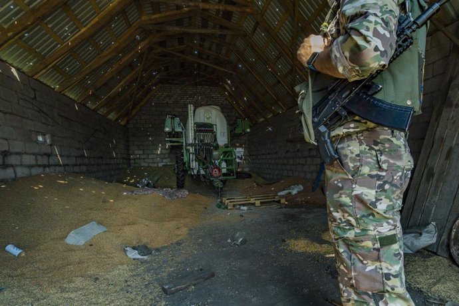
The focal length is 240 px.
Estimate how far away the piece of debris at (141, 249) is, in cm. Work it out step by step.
Edge pixels: (134, 245), (150, 255)
True size: about 19.4 cm
Size in pixels = sqrt((150 - 134)^2 + (255 - 245)^2) = 19 px
Distance from the camera = focal length * true size / size in pixels = 240 * 19.4 / 19 = 245.1 cm
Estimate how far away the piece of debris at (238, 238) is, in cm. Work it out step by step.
Edge pixels: (227, 239), (246, 239)
True size: about 22.0 cm
Size in pixels = 246 - 227 = 19 px
Distance from the camera = focal length * true size / size in pixels = 240 * 22.0 / 19 = 277.9 cm
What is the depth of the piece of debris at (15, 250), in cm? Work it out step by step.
Edge pixels: (5, 246), (23, 255)
True size: about 18.6 cm
Size in pixels = sqrt((23 - 5)^2 + (255 - 246)^2) = 20 px
Distance from the camera = focal length * true size / size in pixels = 240 * 18.6 / 20 = 223.2 cm
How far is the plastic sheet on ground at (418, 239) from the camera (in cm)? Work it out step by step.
Edge pixels: (403, 243), (437, 232)
True size: about 32.0 cm
Size in pixels = sqrt((437 - 403)^2 + (243 - 232)^2) = 36 px
Distance from the camera = focal length * true size / size in pixels = 240 * 32.0 / 36 = 213.3 cm
